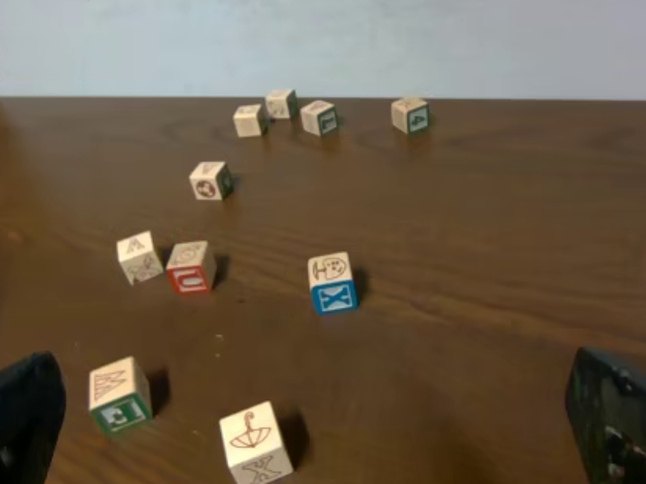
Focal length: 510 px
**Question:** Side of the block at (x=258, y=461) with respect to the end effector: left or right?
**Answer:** left

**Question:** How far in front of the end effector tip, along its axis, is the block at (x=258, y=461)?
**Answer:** 11.5 centimeters

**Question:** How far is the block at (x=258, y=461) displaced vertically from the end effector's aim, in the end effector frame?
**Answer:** down: 16.0 centimeters

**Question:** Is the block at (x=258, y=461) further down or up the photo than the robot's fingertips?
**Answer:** down

